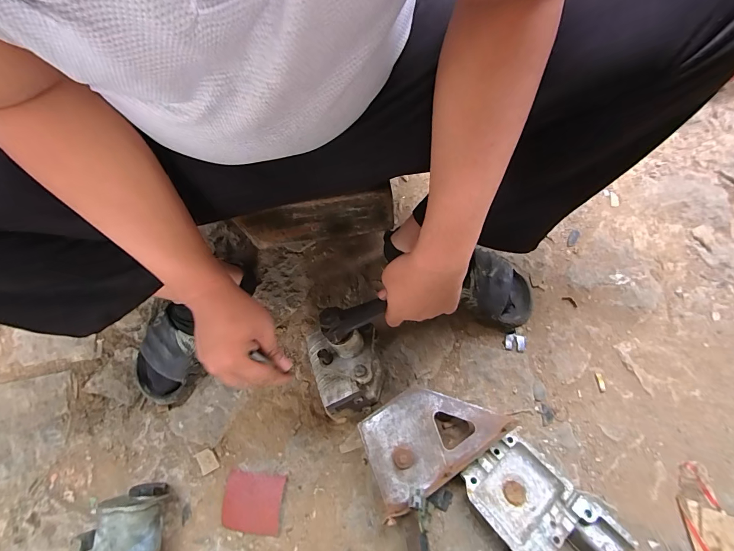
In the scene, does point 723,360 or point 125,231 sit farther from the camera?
point 723,360

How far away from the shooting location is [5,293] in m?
0.381

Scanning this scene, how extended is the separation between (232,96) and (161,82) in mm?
52

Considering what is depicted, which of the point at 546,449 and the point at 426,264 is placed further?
the point at 546,449

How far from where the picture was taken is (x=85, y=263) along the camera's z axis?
0.412 meters

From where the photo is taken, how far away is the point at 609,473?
541 millimetres

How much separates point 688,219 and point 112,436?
46.20 inches

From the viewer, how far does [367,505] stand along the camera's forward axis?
55.0cm

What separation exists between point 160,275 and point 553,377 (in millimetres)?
630

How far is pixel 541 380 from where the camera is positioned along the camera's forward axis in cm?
60.0

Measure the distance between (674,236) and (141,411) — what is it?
107.5 centimetres

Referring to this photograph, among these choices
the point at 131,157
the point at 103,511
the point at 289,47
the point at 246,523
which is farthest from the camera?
the point at 246,523

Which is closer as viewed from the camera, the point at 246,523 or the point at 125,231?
the point at 125,231

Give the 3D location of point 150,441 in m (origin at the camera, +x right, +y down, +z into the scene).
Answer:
(-0.382, 0.293, 0.594)

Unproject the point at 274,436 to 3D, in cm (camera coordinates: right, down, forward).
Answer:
(-16.1, 28.2, 58.9)

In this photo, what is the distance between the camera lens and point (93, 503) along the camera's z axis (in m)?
0.564

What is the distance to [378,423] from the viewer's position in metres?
0.529

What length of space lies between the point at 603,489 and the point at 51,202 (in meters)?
0.837

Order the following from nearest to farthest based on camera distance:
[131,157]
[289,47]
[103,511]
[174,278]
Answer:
[289,47] → [131,157] → [174,278] → [103,511]

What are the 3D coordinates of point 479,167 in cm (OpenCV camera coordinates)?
(10.4, -9.9, 31.0)

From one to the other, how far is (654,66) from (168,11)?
0.381 metres

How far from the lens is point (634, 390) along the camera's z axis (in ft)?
1.903

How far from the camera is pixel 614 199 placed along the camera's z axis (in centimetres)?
71.0
